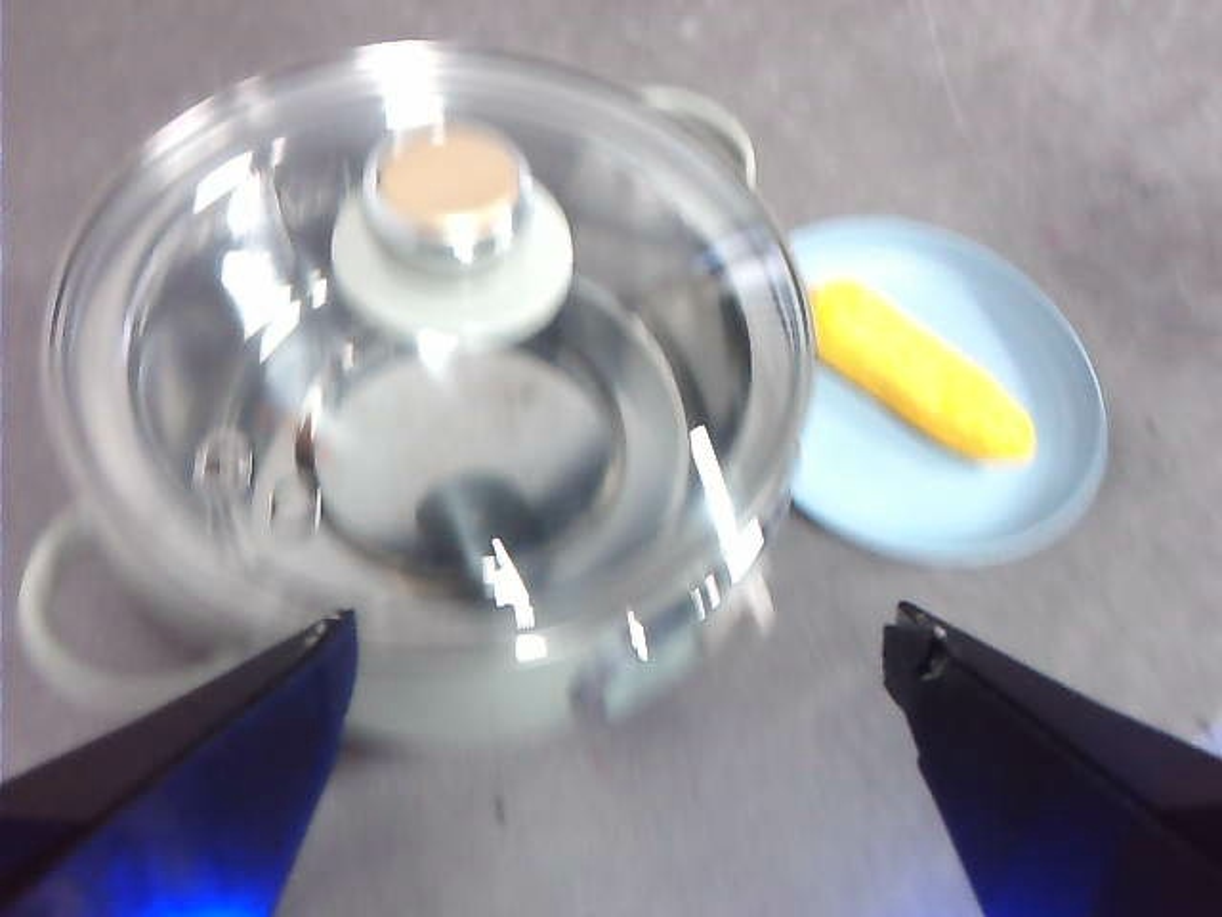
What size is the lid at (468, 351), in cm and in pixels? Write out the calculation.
Real size ≈ 23.9 cm
Edge pixels: (58, 295), (803, 397)
Size in pixels = √((803 − 58)² + (397 − 295)²) = 752 px
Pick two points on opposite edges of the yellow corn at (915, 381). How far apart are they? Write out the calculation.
Real size ≈ 4.3 cm
Edge pixels: (894, 412), (943, 342)
Size in pixels = √((943 − 894)² + (412 − 342)²) = 85 px
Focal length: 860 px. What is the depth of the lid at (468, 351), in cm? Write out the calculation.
Distance from the camera = focal length × real size / size in pixels = 860 × 23.9 / 752 = 27.3 cm
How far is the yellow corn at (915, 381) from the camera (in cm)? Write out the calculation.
Distance from the camera = focal length × real size / size in pixels = 860 × 4.3 / 85 = 43.5 cm
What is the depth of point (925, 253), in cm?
48.7
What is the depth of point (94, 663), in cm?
35.8
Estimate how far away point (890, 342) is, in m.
0.434
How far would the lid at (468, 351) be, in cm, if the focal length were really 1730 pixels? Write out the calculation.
Distance from the camera = focal length × real size / size in pixels = 1730 × 23.9 / 752 = 55.0 cm
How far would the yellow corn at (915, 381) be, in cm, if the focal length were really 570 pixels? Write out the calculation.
Distance from the camera = focal length × real size / size in pixels = 570 × 4.3 / 85 = 28.8 cm
